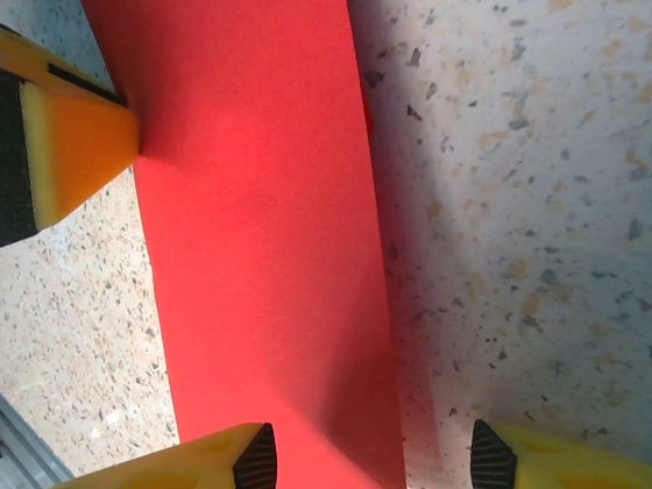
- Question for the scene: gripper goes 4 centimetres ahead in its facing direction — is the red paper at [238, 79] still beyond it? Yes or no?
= yes
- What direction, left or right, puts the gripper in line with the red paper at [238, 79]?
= left
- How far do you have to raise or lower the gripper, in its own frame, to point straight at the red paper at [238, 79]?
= 6.6 centimetres up
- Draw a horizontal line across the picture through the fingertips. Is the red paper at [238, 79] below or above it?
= above
